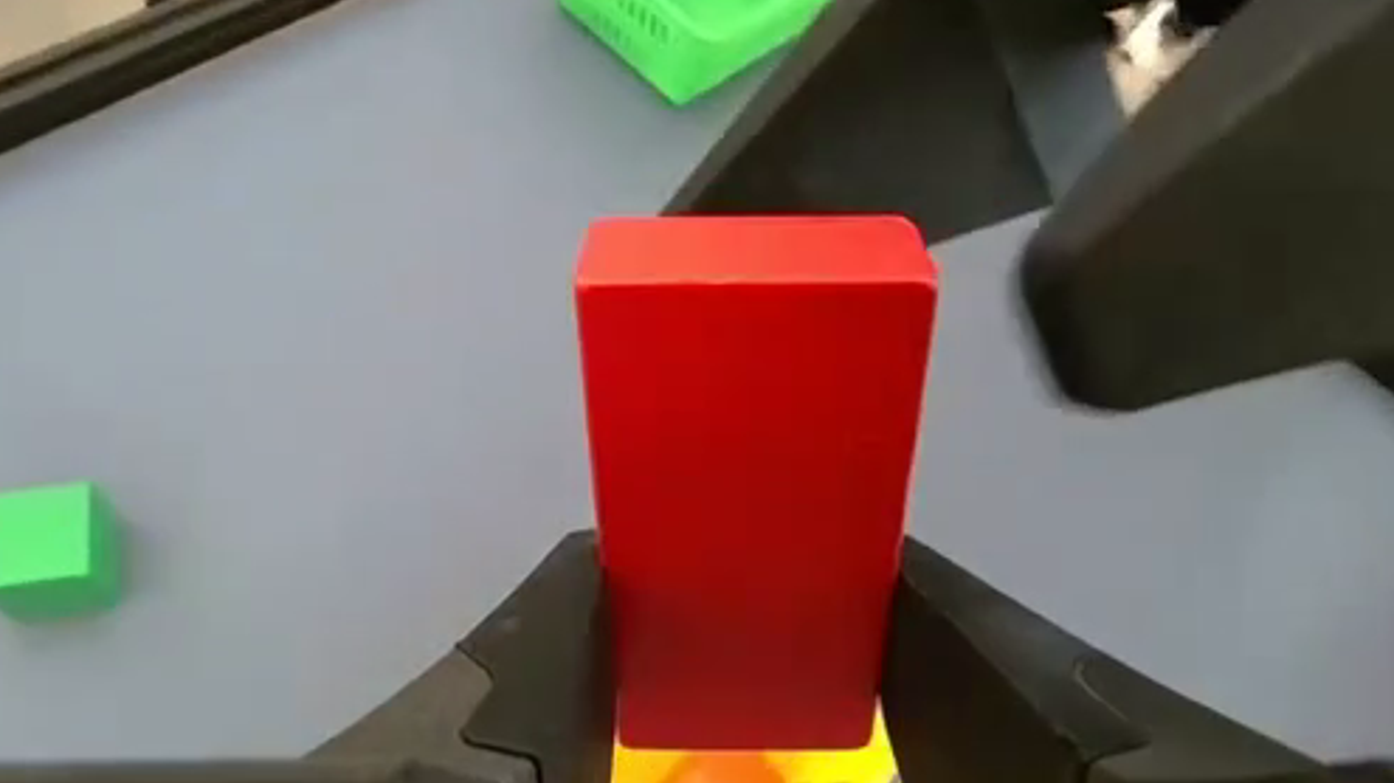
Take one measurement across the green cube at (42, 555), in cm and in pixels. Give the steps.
True size ≈ 4.0 cm
Opposite edges: (33, 489), (51, 617)
Size in pixels = √((51 − 33)² + (617 − 489)²) = 129 px
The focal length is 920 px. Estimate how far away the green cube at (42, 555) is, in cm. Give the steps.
Distance from the camera = focal length × true size ÷ size in pixels = 920 × 4.0 ÷ 129 = 28.5 cm
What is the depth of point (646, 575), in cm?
9.4
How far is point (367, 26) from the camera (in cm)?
44.4
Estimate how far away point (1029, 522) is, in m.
0.396
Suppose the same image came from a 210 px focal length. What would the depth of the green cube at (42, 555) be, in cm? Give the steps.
Distance from the camera = focal length × true size ÷ size in pixels = 210 × 4.0 ÷ 129 = 6.5 cm
